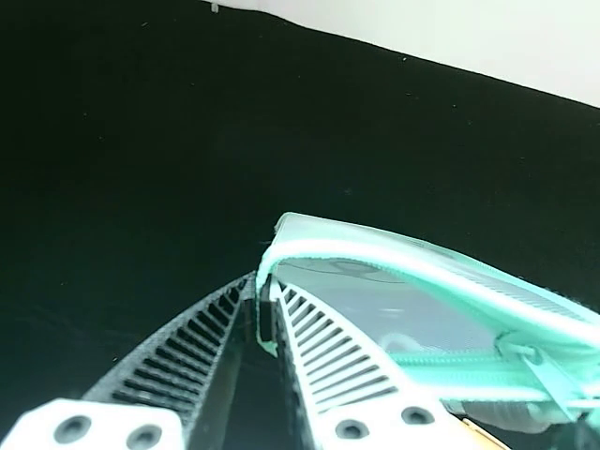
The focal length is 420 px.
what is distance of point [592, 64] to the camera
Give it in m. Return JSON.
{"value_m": 0.345}
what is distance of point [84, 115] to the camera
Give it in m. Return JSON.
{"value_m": 0.304}
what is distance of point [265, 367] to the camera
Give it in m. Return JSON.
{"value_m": 0.278}
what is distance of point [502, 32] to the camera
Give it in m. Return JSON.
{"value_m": 0.340}
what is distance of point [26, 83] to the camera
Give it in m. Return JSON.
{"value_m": 0.304}
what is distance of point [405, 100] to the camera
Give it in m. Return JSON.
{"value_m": 0.335}
